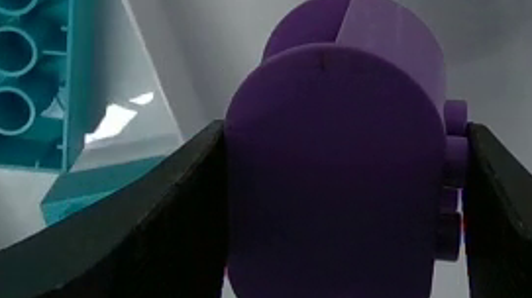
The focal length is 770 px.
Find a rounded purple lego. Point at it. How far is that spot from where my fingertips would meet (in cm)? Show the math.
Where the fingertips would meet: at (347, 135), depth ≈ 14.9 cm
Rounded purple lego: at (332, 197), depth ≈ 12.5 cm
Forward = object depth - fingertip depth = 12.5 - 14.9 = -2.4 cm
Right of the fingertips ≈ -0.1 cm
Down from the fingertips ≈ 0.7 cm
Distance = √(forward² + right² + down²) = √((-2.4)² + (-0.1)² + 0.7²) = 2.5 cm
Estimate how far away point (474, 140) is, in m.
0.131
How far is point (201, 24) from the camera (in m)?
0.217
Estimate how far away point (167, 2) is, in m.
0.213
